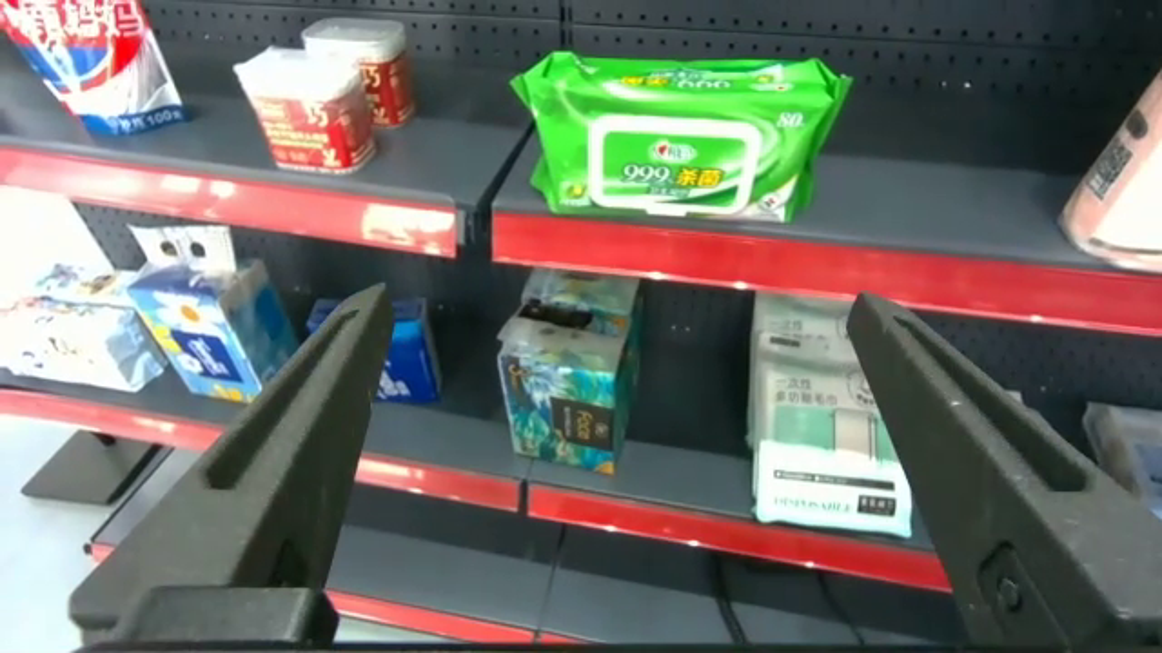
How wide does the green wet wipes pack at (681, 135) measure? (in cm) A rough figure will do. 11
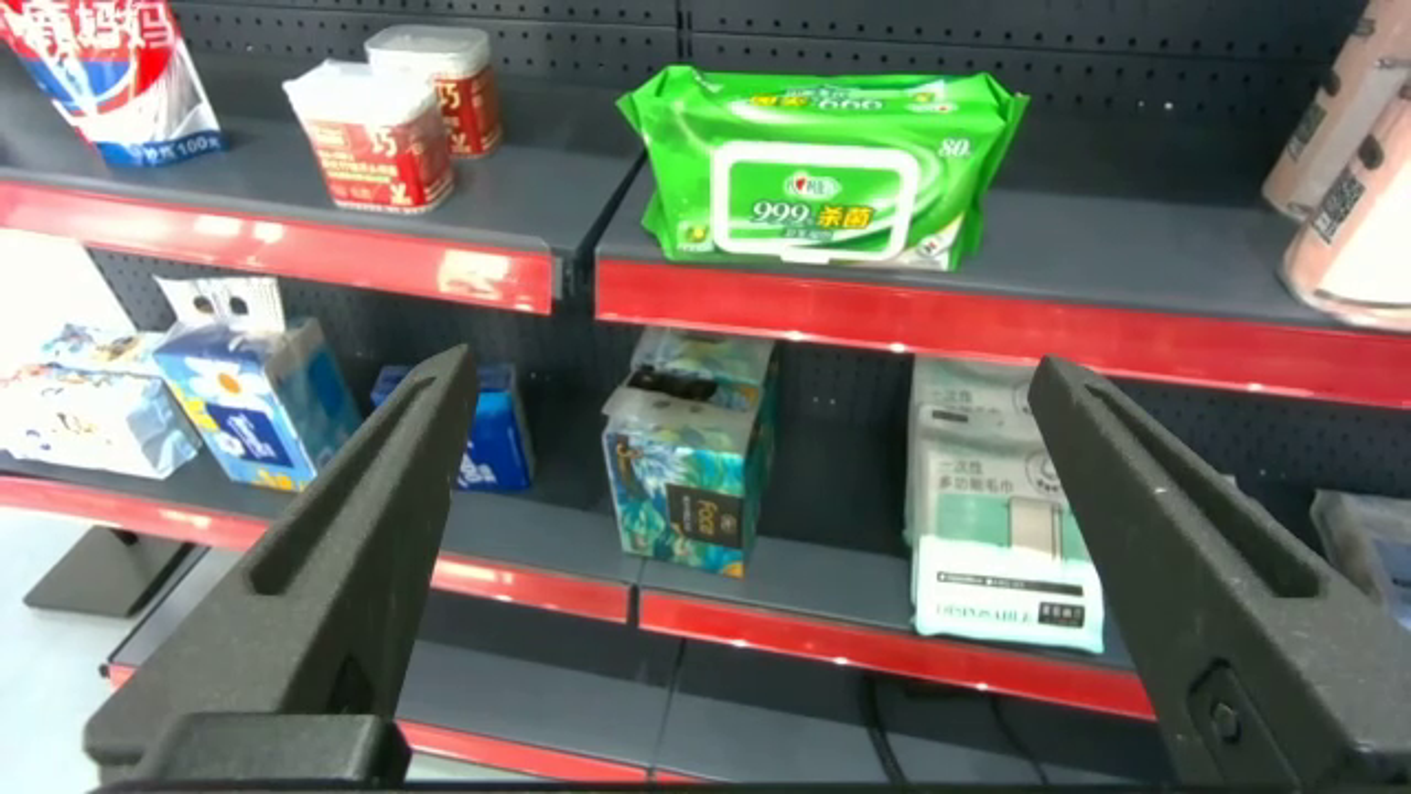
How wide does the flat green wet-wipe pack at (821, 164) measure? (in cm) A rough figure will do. 11
